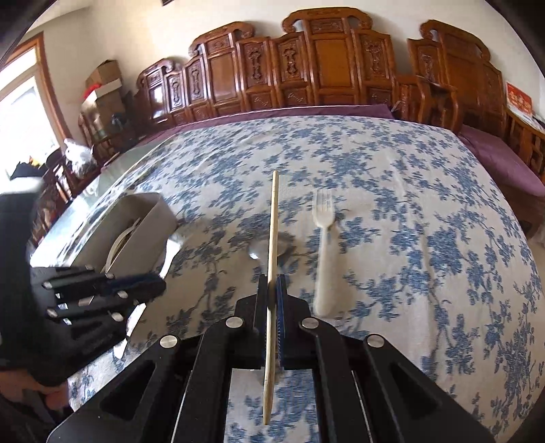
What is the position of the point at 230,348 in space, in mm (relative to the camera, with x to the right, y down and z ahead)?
(-15, 43, 66)

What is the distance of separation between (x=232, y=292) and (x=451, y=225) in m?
0.276

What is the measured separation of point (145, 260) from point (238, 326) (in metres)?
0.215

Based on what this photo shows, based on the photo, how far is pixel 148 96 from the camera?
135.4cm

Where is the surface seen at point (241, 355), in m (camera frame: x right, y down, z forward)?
(-0.011, 0.045, 0.065)

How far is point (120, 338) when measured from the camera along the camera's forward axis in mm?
91

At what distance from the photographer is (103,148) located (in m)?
1.273

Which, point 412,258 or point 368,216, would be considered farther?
point 368,216

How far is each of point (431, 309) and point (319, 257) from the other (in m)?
0.128

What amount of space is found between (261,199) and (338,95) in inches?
40.86

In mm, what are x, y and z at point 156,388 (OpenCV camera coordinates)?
(-34, 46, 41)

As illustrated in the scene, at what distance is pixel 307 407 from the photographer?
4.46 inches

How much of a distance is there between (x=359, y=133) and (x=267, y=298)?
438 mm

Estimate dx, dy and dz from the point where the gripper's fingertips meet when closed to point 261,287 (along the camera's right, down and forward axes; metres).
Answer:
(-0.007, -0.006, -0.021)

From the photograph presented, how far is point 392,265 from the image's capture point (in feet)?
0.596

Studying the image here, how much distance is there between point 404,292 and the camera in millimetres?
160

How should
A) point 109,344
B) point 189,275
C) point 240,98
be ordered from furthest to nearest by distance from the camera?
point 240,98, point 189,275, point 109,344

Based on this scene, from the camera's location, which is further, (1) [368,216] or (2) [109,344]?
(1) [368,216]

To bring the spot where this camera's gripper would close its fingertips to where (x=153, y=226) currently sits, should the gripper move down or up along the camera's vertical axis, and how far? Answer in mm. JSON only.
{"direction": "up", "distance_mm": 41}

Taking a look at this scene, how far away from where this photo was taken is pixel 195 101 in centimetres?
126.2

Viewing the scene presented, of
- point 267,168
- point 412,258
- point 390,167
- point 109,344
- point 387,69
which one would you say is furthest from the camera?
point 387,69

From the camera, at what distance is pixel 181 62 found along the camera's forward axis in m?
1.119

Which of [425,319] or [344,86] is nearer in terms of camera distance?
[425,319]

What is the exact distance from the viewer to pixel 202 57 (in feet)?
3.416

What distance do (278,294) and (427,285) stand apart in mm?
155

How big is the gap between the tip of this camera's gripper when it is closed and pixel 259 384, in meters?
0.086

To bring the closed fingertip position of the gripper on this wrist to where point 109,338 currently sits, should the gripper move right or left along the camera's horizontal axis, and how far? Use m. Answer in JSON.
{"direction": "left", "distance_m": 0.096}
